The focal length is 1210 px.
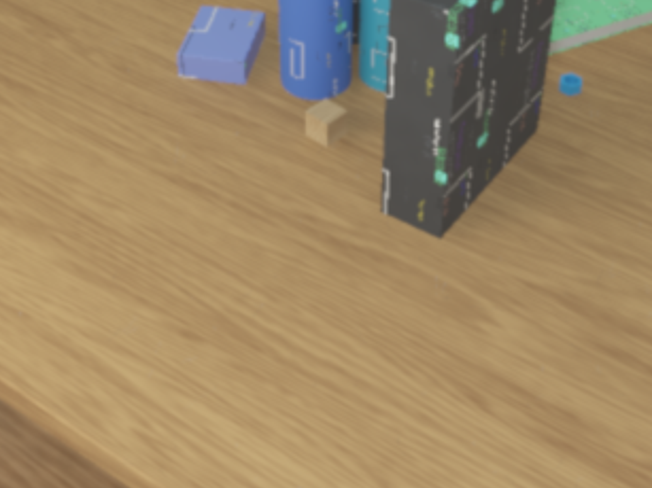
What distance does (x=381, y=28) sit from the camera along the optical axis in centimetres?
106.7

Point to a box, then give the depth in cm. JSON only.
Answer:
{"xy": [221, 45], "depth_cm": 112.9}

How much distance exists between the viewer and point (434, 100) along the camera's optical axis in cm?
89.3

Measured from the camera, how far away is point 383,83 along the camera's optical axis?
110.8 cm

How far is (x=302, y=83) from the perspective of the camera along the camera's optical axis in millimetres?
1096

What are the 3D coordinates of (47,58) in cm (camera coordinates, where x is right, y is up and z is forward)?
(-27.0, 18.0, 116.0)

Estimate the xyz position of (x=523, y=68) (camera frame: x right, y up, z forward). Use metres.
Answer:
(0.160, 0.143, 0.985)

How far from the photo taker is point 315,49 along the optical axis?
1.066m

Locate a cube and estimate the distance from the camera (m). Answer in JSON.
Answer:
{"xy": [326, 122], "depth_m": 1.049}

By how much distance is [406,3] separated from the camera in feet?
2.794

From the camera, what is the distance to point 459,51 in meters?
0.857

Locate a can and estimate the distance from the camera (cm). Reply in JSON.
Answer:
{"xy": [315, 26], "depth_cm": 104.9}

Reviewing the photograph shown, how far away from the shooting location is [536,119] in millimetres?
1066
